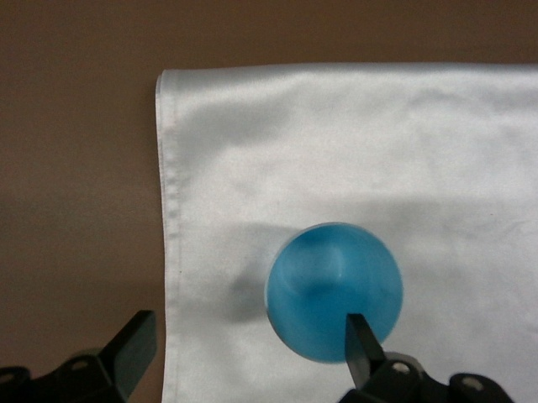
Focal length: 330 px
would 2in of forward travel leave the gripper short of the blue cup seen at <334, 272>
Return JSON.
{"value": true}
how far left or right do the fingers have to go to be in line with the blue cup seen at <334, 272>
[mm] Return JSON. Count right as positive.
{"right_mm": 60}
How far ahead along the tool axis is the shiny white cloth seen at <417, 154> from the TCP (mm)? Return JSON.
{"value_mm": 108}
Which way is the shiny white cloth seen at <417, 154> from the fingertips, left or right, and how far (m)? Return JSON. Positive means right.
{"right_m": 0.128}
